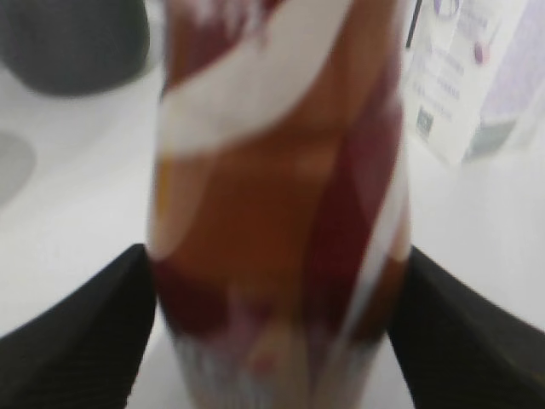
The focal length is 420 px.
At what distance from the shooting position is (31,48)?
22.1 cm

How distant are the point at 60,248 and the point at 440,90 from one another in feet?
0.599

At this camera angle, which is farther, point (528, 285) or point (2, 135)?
point (2, 135)

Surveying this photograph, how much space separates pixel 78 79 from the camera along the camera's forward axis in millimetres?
237

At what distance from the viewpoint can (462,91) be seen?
0.629 ft

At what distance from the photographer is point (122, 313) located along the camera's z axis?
98 millimetres

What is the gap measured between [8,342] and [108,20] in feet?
0.659

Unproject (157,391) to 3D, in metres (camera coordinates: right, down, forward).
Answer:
(-0.035, 0.061, 0.127)

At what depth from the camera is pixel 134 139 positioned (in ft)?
0.693

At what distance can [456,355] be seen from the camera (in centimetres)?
7.9

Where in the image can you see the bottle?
(272, 196)

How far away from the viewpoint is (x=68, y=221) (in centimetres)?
17.4

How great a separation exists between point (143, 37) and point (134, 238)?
0.146 metres

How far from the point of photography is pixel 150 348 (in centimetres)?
13.7

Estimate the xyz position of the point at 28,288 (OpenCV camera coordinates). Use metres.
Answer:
(-0.088, 0.036, 0.152)

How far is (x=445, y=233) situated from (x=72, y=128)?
0.187 meters

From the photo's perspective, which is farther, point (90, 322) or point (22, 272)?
point (22, 272)
